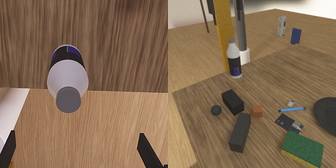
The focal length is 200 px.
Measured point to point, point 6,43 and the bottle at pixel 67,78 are 20 cm apart.
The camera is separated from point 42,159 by 139 cm.
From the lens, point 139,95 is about 126 cm away.
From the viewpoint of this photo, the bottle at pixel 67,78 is 26 cm away.
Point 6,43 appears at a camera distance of 39 cm.
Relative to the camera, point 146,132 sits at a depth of 137 cm.
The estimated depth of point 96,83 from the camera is 44 cm.
